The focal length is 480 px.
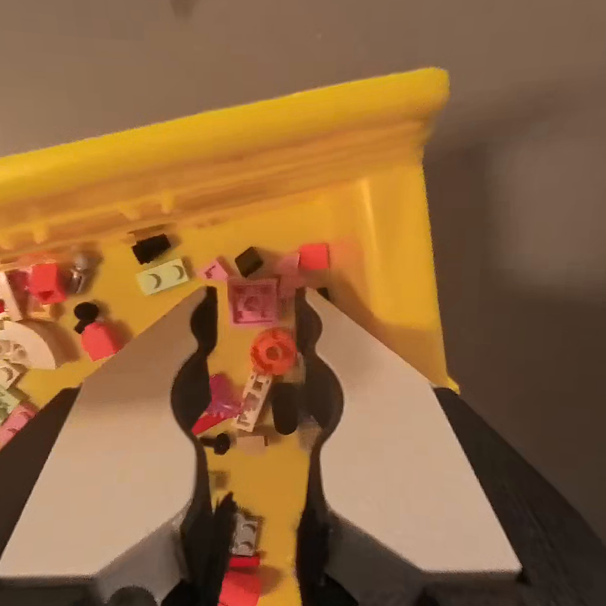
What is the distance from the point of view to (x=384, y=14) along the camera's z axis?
6.03 inches

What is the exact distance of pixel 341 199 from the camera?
0.129 m

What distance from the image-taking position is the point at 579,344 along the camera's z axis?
0.182 m

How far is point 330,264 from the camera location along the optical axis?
16.0cm

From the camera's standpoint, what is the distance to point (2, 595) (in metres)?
0.055

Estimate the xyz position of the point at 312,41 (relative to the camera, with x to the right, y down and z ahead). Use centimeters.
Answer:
(0.2, -7.6, 15.2)

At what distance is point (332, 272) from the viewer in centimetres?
15.9

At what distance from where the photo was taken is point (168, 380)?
0.307 feet

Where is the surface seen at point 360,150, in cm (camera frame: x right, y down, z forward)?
(0.9, -2.4, 8.3)

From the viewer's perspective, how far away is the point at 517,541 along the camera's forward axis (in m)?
0.068

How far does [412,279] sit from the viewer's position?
11.7 cm

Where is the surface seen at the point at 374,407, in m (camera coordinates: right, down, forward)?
(0.013, 0.020, 0.091)
